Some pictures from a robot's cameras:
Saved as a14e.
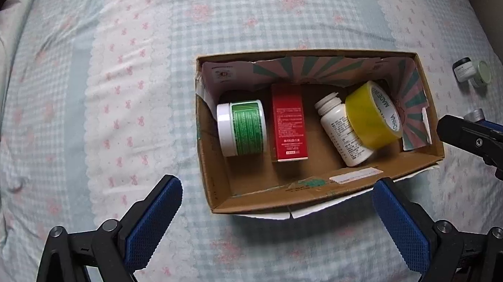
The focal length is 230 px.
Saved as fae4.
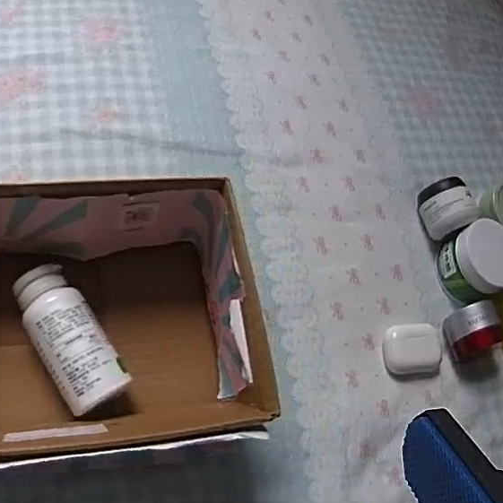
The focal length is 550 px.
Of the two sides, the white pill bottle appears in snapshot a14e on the right.
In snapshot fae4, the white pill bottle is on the left.
